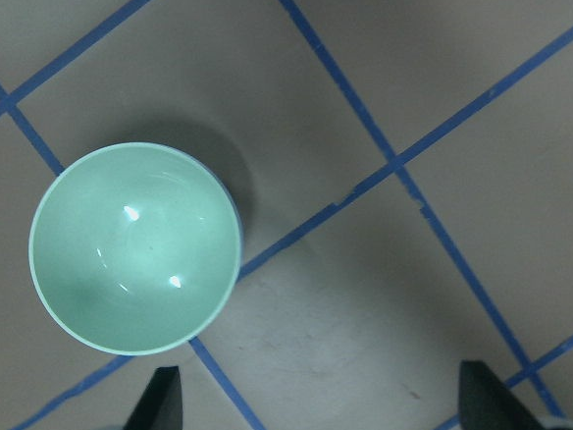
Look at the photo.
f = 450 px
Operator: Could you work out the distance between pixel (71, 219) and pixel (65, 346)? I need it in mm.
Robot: approx. 150 millimeters
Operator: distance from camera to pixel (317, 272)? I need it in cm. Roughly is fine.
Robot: approx. 43 centimeters
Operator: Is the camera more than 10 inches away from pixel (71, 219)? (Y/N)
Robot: Y
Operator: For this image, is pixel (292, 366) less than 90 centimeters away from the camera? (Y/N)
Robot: Y
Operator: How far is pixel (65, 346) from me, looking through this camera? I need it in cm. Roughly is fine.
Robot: approx. 44 centimeters
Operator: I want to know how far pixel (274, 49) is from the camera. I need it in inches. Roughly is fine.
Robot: approx. 16 inches
